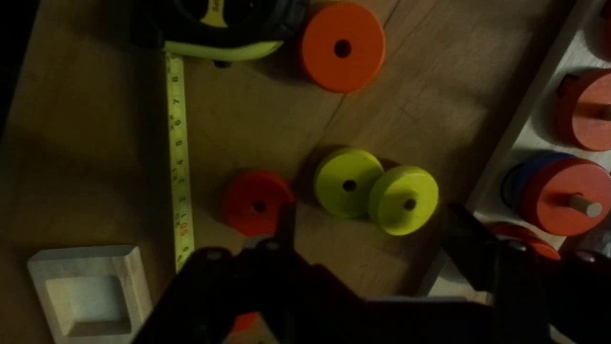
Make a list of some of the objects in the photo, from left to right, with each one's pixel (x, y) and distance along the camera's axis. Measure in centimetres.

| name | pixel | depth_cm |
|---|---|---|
| wooden peg board | [96, 295] | 20.6 |
| tape measure | [179, 156] | 17.3 |
| tape measure | [220, 30] | 13.5 |
| red wooden disc | [252, 202] | 18.3 |
| orange wooden disc | [343, 45] | 15.2 |
| yellow wooden disc | [344, 180] | 17.8 |
| yellow wooden disc | [404, 198] | 17.0 |
| blue wooden disc | [513, 187] | 17.2 |
| red wooden disc | [545, 198] | 15.7 |
| wooden peg board | [581, 46] | 15.8 |
| orange wooden disc | [583, 113] | 15.5 |

